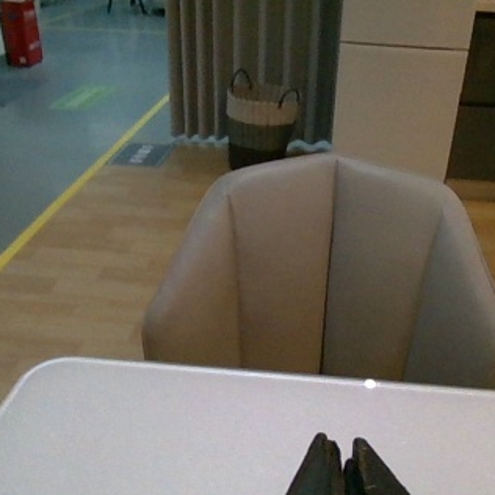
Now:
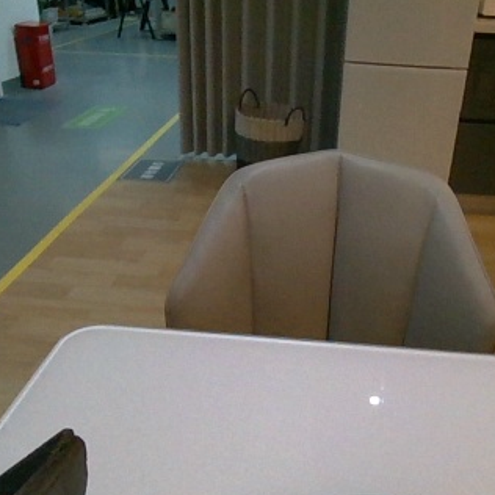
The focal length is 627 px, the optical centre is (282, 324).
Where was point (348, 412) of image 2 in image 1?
hidden
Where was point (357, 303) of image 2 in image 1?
[355, 324]
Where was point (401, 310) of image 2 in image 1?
[403, 333]
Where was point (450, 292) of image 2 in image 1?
[457, 314]
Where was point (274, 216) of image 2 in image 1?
[263, 230]
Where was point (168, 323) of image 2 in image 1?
[144, 350]
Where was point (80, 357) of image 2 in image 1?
[45, 396]
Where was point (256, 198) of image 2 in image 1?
[243, 208]
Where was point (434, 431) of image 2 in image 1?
[442, 489]
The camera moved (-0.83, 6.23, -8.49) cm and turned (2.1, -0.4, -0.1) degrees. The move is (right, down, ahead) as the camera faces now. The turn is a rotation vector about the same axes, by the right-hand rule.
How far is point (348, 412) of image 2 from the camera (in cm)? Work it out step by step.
Same point in image 1: hidden, so can't triangulate
Depth by eye: about 69.1 cm
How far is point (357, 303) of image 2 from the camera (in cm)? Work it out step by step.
Same point in image 1: (355, 324)
Lens distortion: small
With the camera's turn undone = (355, 324) rotated by (-2.1, 0.4, 0.1) degrees = (359, 347)
Shift in y = 347 - 303 = 44 px
Pixels from centre = 347 - 324 = 23 px
Depth = (focal length * move down - pixels from centre * move ahead) / shift = (627 * 6.23 - 23 * (-8.49)) / 44 = (3906.21 - (-195.27)) / 44 = 4101.48 / 44 = 93.2 cm
